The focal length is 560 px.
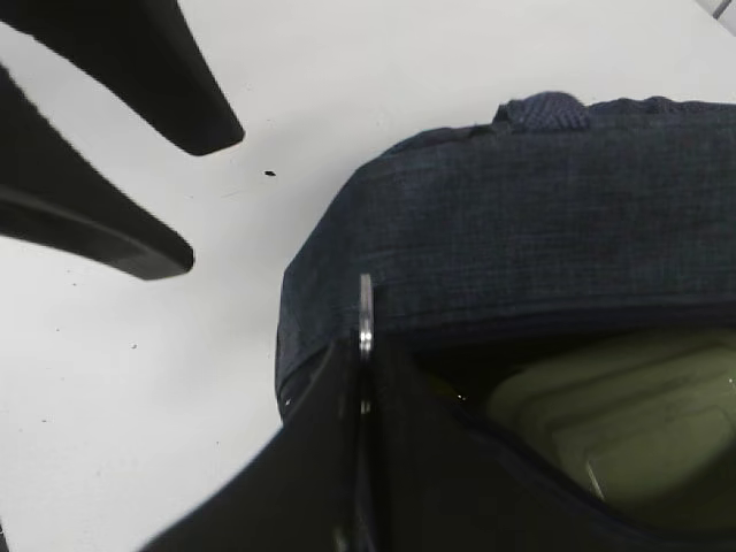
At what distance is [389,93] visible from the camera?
16.06 inches

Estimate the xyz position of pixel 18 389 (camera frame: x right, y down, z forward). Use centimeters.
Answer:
(-17.8, 6.8, 28.8)

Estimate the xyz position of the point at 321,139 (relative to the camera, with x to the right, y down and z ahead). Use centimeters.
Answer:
(-3.3, -7.8, 38.2)

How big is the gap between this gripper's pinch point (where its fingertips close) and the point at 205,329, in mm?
210

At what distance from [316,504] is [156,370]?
0.26 meters

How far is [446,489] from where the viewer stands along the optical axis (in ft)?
0.23

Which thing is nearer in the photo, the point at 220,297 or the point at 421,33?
the point at 220,297

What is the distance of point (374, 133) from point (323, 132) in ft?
0.11

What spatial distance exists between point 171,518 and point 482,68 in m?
0.36

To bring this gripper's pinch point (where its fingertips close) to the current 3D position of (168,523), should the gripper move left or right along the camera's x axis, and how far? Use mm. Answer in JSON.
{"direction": "left", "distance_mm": 93}

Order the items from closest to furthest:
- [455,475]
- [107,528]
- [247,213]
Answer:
[455,475], [107,528], [247,213]

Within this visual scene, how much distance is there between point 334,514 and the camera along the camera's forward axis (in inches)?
2.53

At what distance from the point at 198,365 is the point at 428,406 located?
0.773 feet

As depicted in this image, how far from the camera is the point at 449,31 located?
0.44 metres

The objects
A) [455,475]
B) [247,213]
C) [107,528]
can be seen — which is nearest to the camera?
[455,475]

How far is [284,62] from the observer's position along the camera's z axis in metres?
0.41

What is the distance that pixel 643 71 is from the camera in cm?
43.9

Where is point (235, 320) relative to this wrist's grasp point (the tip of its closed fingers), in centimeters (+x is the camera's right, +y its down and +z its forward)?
(-7.4, 1.1, 19.3)

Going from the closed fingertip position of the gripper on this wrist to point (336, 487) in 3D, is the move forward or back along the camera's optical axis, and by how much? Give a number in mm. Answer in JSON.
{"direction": "back", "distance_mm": 51}

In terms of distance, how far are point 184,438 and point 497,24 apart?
37.7 cm

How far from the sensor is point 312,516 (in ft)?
0.21

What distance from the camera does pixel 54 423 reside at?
0.28 meters

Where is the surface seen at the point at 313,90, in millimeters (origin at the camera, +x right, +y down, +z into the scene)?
(-41, -117, 403)

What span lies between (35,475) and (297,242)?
176 mm

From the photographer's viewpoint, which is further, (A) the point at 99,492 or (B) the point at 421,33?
(B) the point at 421,33

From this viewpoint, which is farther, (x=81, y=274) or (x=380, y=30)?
(x=380, y=30)

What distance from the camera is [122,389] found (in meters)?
0.29
